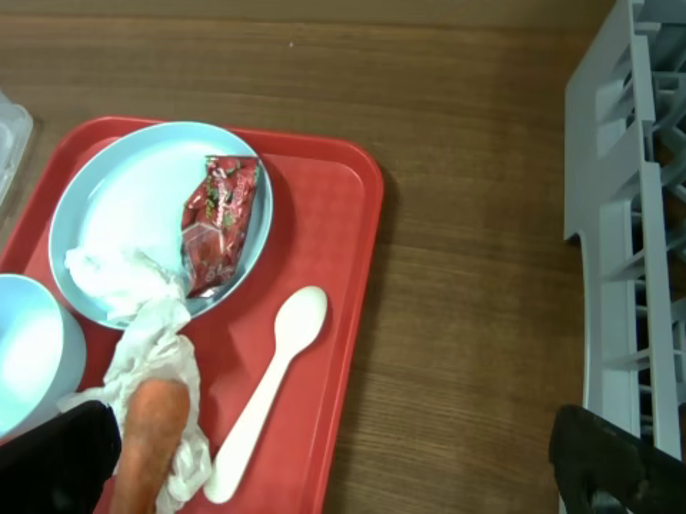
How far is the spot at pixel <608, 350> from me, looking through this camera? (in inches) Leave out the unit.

10.3

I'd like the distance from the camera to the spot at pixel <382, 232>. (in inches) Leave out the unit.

14.3

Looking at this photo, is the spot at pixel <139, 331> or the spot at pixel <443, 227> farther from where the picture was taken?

spot at pixel <443, 227>

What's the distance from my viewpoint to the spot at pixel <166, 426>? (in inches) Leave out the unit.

11.3

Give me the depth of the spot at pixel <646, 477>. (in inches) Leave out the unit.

2.7

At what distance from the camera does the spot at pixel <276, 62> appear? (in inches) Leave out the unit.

17.4

